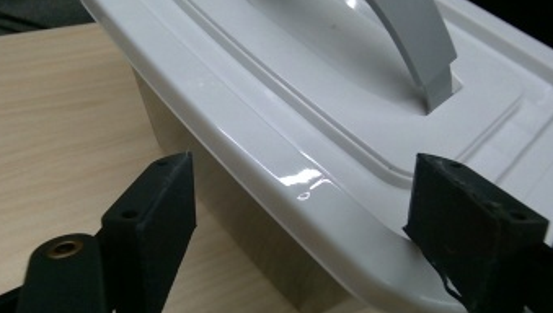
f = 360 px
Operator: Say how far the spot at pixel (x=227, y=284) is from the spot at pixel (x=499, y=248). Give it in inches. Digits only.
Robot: 7.1
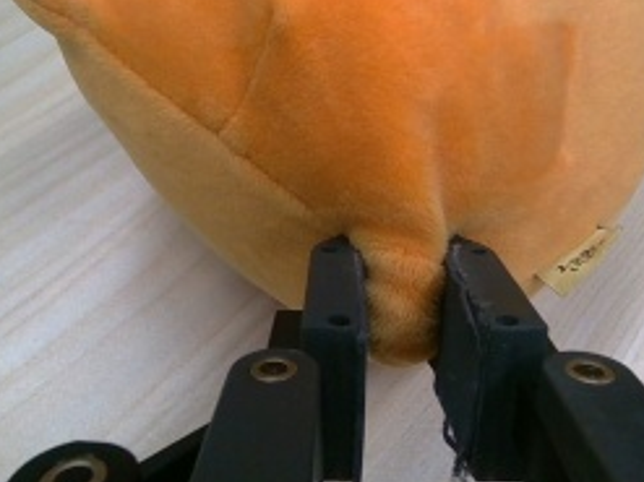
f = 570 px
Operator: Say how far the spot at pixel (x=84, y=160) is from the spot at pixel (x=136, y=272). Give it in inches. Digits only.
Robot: 1.7
